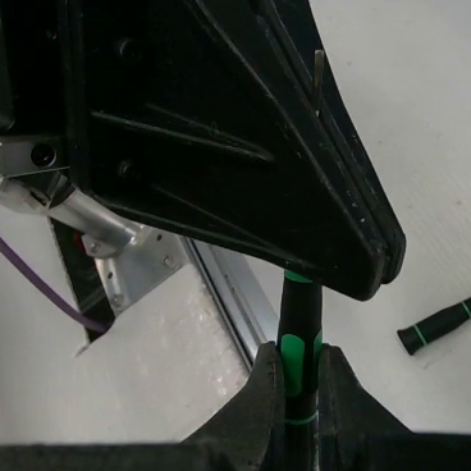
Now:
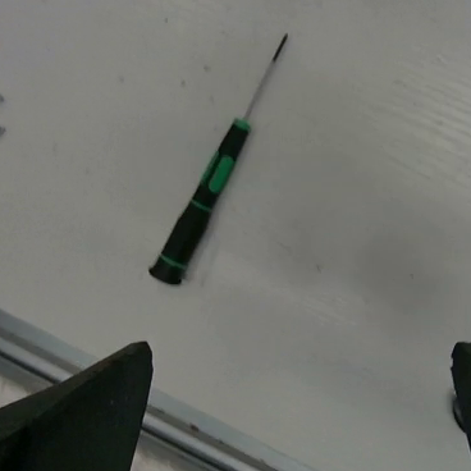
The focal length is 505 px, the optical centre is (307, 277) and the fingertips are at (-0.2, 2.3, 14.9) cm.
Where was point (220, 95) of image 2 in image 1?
out of view
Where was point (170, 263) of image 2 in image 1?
[419, 335]
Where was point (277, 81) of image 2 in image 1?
out of view
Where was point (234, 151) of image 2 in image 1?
out of view
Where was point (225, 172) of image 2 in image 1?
out of view
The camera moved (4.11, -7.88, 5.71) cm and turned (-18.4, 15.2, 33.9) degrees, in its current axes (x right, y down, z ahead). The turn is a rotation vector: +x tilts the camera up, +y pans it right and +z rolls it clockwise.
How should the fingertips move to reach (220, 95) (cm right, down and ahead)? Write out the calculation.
Same point in image 1: out of view, so can't triangulate
Depth by eye: about 26.9 cm
Right of the camera = (x - centre x) * depth / focal length = (220 - 307) * 26.9 / 505 = -4.6 cm
Down from the camera = (y - centre y) * depth / focal length = (95 - 277) * 26.9 / 505 = -9.7 cm
Offset = (right, down, depth) - fingertips = (-4.6, -9.7, 26.9) - (-0.2, 2.3, 14.9) = (-4.4, -12.0, 12.0) cm
Is that point where the fingertips would close? no
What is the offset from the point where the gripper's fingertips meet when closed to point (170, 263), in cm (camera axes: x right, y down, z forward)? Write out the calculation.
Same point in image 1: (419, 335)
Lens distortion: small
With the camera's turn undone = (419, 335) rotated by (18.4, -15.2, -33.9) degrees = (257, 146)
Parallax in y = 146 - 263 = -117 px
Pixels from centre = 146 - 277 = -131 px
Depth = (focal length * move down - pixels from centre * move ahead) / parallax = (505 * (-7.88) - (-131) * 5.71) / (-117) = (-3979.4 - (-748.01)) / (-117) = -3231.39 / (-117) = 27.6 cm
Right of the camera = (x - centre x) * depth / focal length = (170 - 307) * 27.6 / 505 = -7.5 cm
Down from the camera = (y - centre y) * depth / focal length = (263 - 277) * 27.6 / 505 = -0.8 cm
Offset = (right, down, depth) - fingertips = (-7.5, -0.8, 27.6) - (-0.2, 2.3, 14.9) = (-7.3, -3.1, 12.7) cm
Is that point where the fingertips would close? no
